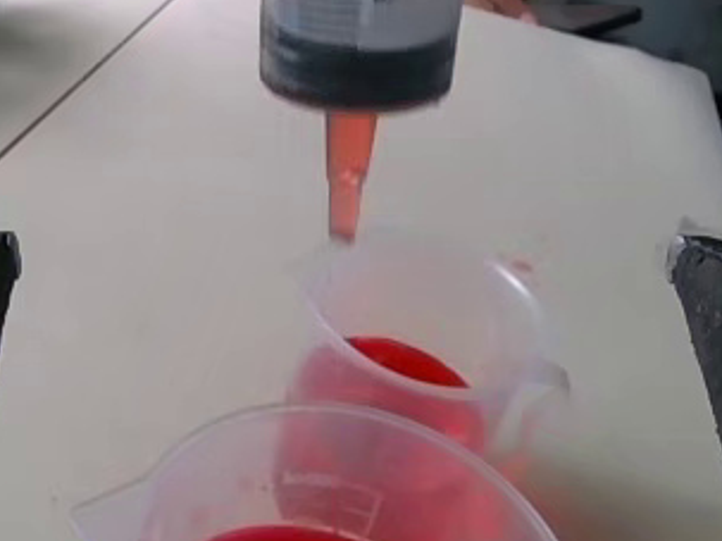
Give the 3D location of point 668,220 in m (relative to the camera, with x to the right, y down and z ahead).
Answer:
(0.166, -0.028, 0.537)

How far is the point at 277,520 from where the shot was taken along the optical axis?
9.16 inches

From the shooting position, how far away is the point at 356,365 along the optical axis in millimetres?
271

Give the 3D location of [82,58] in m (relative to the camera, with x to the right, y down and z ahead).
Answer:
(-0.160, -0.121, 0.519)

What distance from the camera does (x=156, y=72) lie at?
0.53m

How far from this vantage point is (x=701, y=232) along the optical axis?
0.54 meters

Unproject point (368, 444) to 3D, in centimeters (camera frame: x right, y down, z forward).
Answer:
(0.1, 4.0, 22.2)

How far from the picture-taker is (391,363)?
32.1 centimetres

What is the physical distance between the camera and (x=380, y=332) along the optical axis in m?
0.33

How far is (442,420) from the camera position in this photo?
0.27 metres

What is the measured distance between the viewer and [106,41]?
543 mm

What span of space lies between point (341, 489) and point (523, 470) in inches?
5.80

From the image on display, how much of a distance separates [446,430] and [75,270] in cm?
18.2

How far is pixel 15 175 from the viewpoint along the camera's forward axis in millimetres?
419
